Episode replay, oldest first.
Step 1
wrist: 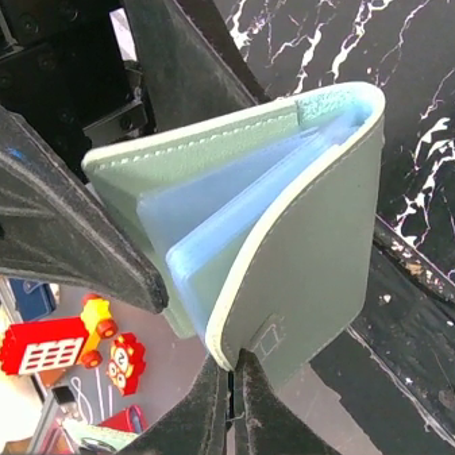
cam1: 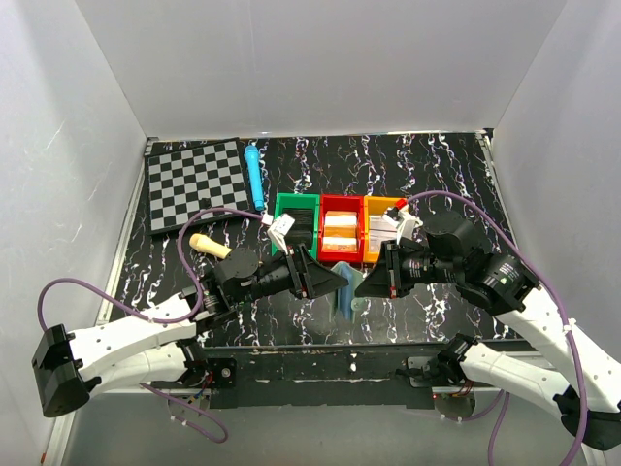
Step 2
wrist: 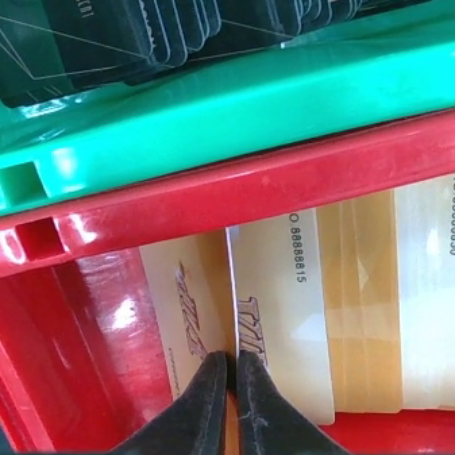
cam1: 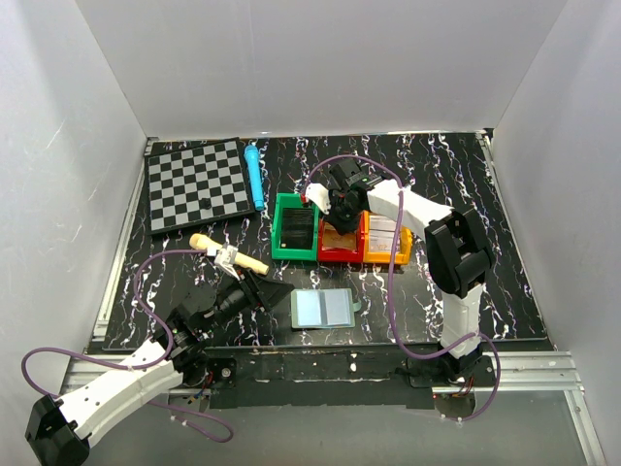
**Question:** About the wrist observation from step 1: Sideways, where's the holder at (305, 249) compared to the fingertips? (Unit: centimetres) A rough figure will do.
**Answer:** Right: 2 cm.

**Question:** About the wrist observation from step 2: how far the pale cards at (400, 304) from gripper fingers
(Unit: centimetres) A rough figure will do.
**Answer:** 5 cm.

